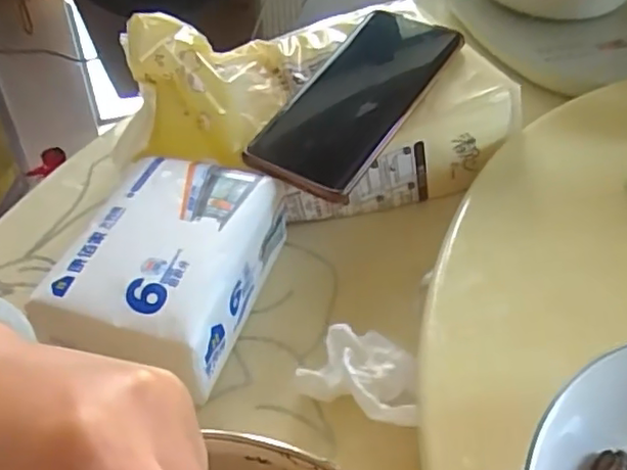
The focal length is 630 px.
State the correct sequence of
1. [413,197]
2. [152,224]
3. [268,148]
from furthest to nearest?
[413,197] → [268,148] → [152,224]

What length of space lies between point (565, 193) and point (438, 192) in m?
0.084

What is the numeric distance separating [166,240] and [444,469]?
17.6cm

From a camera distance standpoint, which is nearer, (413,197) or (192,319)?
(192,319)

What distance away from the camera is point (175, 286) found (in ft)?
1.030

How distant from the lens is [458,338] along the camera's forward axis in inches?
12.27

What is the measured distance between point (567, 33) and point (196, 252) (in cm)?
41.8

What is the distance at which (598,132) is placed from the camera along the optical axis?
0.444 meters

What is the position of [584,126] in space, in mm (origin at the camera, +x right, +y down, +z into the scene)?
(192, -77, 447)

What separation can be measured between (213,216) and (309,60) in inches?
6.05

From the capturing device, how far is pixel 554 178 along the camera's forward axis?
0.405 m

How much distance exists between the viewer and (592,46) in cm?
55.6

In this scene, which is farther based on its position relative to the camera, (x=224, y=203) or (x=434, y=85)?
(x=434, y=85)

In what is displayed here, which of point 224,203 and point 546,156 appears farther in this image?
point 546,156

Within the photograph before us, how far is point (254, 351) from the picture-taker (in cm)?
35.5

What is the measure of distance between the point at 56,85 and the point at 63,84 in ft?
0.042

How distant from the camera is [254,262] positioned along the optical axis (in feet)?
1.168

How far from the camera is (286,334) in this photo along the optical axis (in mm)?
363

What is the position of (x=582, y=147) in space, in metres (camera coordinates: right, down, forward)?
(0.183, -0.060, 0.431)

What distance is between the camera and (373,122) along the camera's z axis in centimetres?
39.2

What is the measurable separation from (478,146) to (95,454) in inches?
13.39

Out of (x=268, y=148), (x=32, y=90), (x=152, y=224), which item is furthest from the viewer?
(x=32, y=90)

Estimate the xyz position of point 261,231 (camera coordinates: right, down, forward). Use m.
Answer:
(-0.030, -0.002, 0.361)
